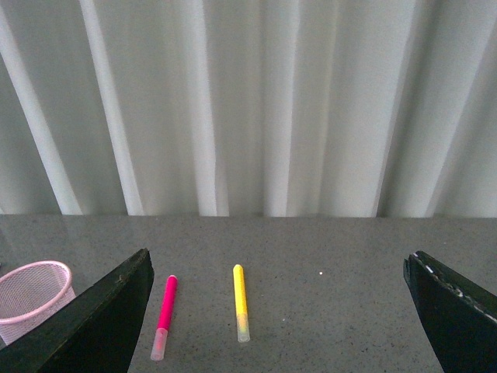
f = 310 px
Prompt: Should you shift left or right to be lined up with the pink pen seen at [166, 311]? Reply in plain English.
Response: To reach the pink pen seen at [166, 311], the hand has to go left.

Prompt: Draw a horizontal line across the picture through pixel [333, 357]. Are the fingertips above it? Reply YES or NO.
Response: YES.

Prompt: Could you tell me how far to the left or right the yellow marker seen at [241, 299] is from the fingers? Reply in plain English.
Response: Taken left-right from the claw, the yellow marker seen at [241, 299] is located 0.8 inches left.

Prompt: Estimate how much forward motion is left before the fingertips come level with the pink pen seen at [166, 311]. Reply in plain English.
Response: Moving straight along its axis, the tool tip reaches the level of the pink pen seen at [166, 311] after 8.1 inches.

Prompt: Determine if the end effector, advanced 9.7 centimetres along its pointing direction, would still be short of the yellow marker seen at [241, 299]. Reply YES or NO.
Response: YES

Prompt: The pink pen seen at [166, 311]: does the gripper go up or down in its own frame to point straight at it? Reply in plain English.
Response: In the gripper's own frame, the vertical direction toward the pink pen seen at [166, 311] is down.

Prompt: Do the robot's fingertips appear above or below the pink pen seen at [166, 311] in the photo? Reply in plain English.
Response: The robot's fingertips appear above the pink pen seen at [166, 311] in the photo.

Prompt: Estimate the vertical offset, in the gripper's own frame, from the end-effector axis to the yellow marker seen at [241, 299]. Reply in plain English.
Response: In the gripper frame, the vertical correction needed to align with the yellow marker seen at [241, 299] is 11.2 inches down.

